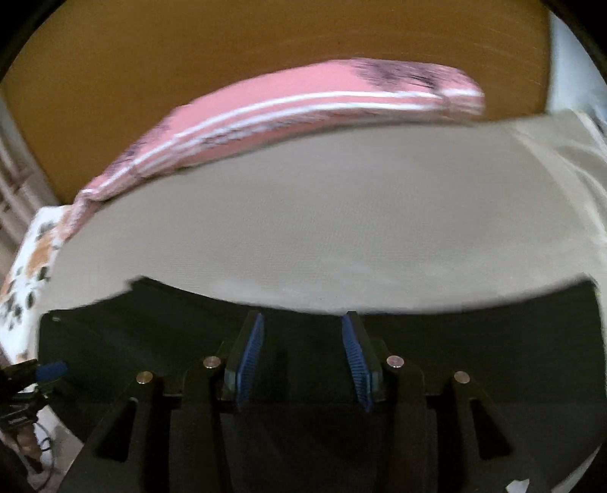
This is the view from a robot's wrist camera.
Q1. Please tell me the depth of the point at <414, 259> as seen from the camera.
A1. 198 millimetres

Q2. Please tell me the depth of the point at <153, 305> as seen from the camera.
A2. 229 millimetres

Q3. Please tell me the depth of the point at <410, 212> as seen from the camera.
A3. 226 millimetres

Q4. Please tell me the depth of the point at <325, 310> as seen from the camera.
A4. 191 millimetres

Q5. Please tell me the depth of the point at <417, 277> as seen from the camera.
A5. 188 millimetres

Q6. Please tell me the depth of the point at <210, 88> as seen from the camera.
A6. 393 millimetres

